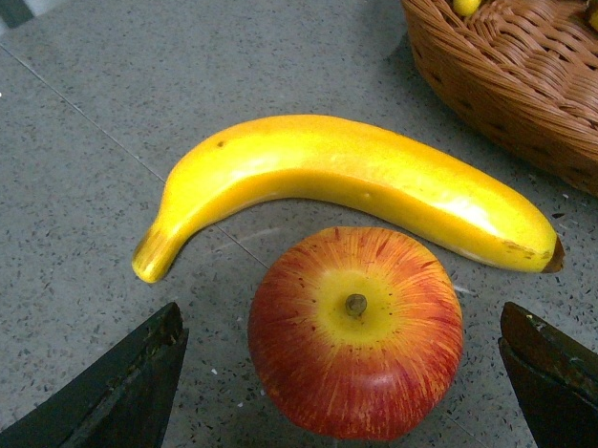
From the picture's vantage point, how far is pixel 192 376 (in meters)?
0.165

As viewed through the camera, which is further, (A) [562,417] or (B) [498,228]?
(B) [498,228]

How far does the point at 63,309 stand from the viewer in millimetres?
177

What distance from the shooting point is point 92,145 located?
224mm

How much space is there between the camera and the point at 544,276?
0.625ft

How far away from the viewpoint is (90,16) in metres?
0.283

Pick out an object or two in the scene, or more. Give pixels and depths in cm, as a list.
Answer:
- banana (358,190): 17.6 cm
- streaked apple (354,332): 10.3 cm

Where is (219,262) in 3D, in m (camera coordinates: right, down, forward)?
(-0.040, 0.019, 0.191)

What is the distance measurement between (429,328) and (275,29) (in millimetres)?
250

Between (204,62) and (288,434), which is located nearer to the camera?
(288,434)

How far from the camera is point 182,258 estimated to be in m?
0.191

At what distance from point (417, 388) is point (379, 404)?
0.011 metres

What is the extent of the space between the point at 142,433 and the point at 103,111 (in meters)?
0.215

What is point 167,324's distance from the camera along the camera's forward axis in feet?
0.285

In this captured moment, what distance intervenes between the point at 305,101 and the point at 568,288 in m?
0.180

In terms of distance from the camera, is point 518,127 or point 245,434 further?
point 518,127

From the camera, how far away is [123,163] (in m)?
0.218

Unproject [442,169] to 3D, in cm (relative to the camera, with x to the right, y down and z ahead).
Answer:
(6.4, -2.4, 17.1)
